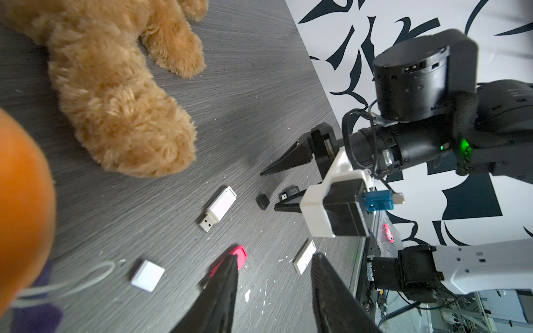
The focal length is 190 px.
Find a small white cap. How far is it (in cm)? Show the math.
Location: (147, 276)
Edges: (137, 271), (158, 281)
Apparent size = √((158 − 137)² + (281 − 271)²) = 23 px
True size ≈ 1.8 cm
Depth = focal length × true size ÷ apparent size = 190 × 1.8 ÷ 23 = 14.9 cm
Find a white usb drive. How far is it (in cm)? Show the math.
Location: (224, 200)
Edges: (202, 228), (233, 190)
Apparent size = √((233 − 202)² + (228 − 190)²) = 49 px
True size ≈ 5.2 cm
Depth = focal length × true size ÷ apparent size = 190 × 5.2 ÷ 49 = 20.2 cm
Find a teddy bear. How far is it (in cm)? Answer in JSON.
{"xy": [135, 131], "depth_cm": 11.3}
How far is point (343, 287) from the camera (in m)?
0.070
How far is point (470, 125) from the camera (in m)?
0.171
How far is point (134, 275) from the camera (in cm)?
14.6
